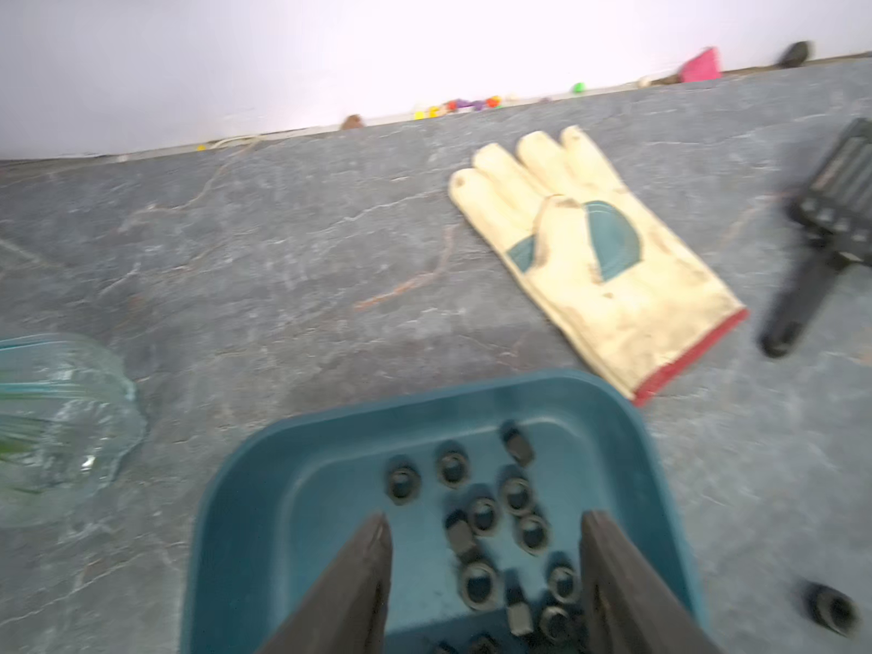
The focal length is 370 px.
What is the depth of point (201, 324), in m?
0.301
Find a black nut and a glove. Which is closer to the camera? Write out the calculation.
Black nut: pixel (401, 482), depth ≈ 25.0 cm
Glove: pixel (637, 303), depth ≈ 29.3 cm
Compare the depths: 25.0 < 29.3
Closer: black nut
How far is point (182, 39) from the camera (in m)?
0.323
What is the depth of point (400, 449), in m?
0.260
